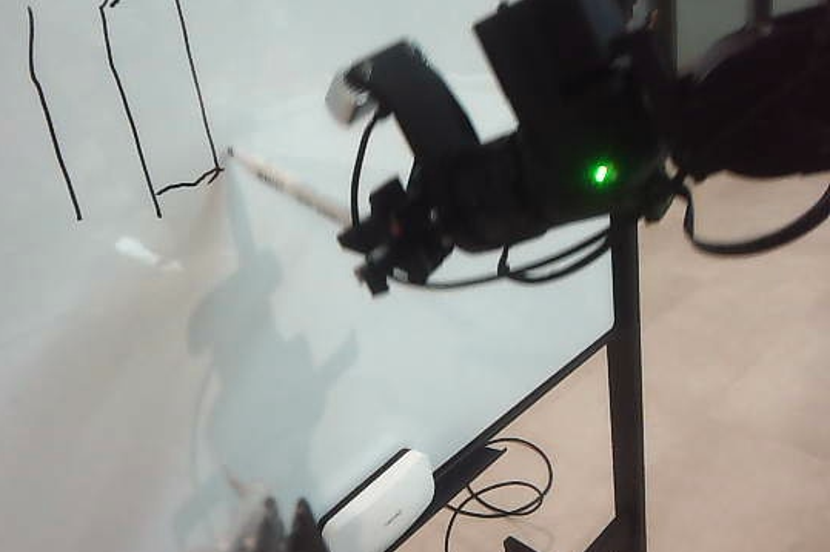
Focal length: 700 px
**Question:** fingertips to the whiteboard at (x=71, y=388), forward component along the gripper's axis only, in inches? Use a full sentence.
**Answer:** Ignoring sideways offset, the whiteboard at (x=71, y=388) is ahead of the fingertips along the gripper's pointing direction by 11.5 in.

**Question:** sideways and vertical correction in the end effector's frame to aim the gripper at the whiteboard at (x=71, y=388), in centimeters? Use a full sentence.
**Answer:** Move the gripper 17.7 cm to the left and 22.7 cm down.

